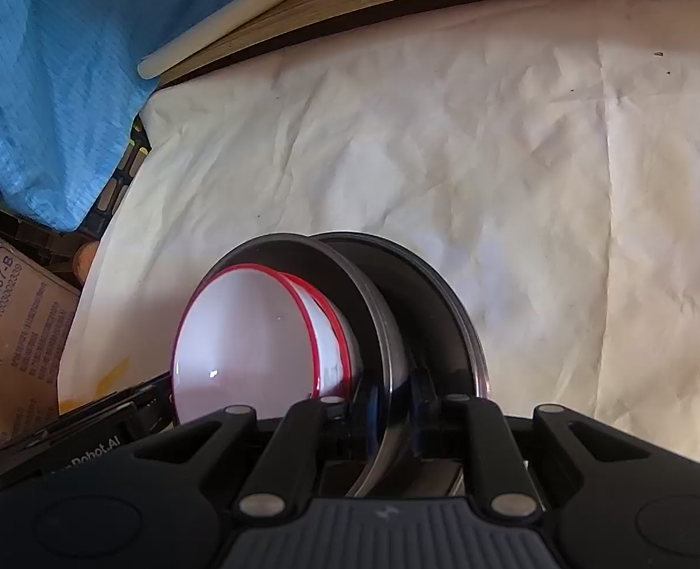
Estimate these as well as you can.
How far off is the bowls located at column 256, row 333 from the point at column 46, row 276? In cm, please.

31.0

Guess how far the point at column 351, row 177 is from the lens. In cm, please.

26.1

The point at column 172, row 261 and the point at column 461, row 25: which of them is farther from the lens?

point at column 172, row 261

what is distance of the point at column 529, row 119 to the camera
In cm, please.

20.8

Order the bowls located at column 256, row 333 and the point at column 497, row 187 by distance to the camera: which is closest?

bowls located at column 256, row 333

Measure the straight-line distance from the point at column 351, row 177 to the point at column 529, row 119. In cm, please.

11.2

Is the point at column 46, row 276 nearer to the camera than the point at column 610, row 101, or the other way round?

point at column 610, row 101

